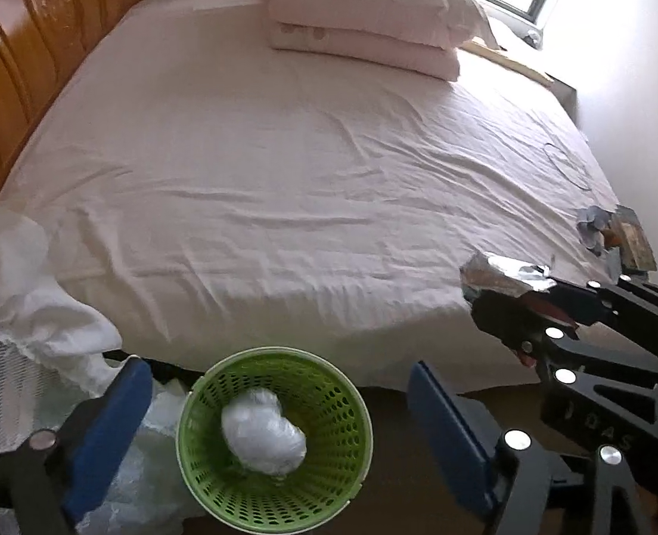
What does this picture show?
Robot grippers are working beside a pale-sheeted bed, with a green basket on the floor in front of it.

Which has more distance from the camera: the spot at x=530, y=327 or the spot at x=295, y=32?
The spot at x=295, y=32.

What's the length of the vector from the spot at x=175, y=306 to the bed @ x=286, y=170 (inches)?
13.9 inches.

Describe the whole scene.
A bed with a pale, wrinkled sheet fills most of the view, with folded pink bedding at the far end and a polished wooden panel on the left. A green basket holding a crumpled whitish bundle stands on the floor in front of the bed. Black gripper parts with blue pads reach in from the lower corners, and another gripper on the right is by a piece of shiny silver material.

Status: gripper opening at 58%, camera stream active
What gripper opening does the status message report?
58%

Guess how far the bed @ x=286, y=170 is from the lens. Measure in inches.
28.6 inches.

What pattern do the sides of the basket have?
Rows of small holes

